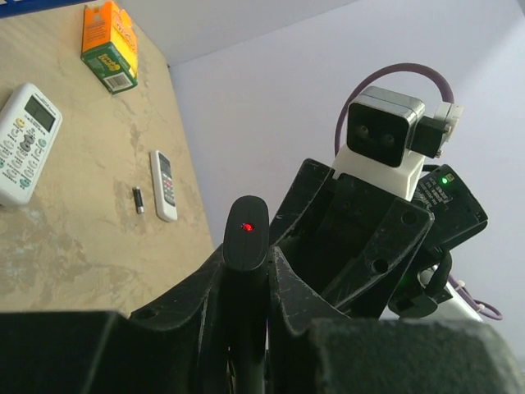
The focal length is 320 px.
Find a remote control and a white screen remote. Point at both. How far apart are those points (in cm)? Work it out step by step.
Remote control: at (161, 167), depth ≈ 58.5 cm
White screen remote: at (29, 119), depth ≈ 29.8 cm
Difference in the image plane ≈ 3.4 cm
Depth difference = 58.5 − 29.8 = 28.7 cm
Total distance = √(difference in the image plane² + depth difference²) = √(3.4² + 28.7²) = 28.9 cm
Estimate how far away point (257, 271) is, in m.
0.098
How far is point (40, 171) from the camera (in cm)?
29.4
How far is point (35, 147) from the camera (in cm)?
29.6
